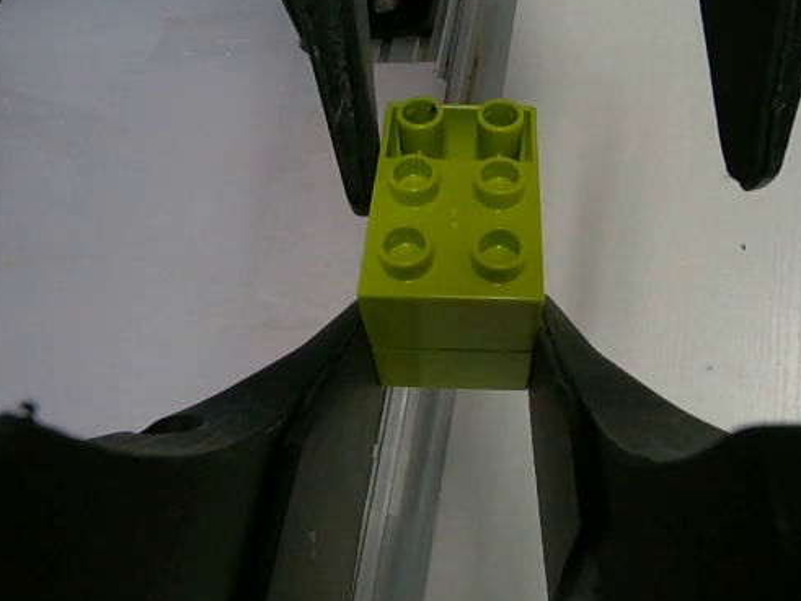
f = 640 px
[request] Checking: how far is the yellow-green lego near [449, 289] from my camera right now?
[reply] around 10.8 centimeters
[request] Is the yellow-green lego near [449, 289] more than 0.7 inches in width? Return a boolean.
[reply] true
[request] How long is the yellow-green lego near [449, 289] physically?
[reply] around 5.7 centimeters
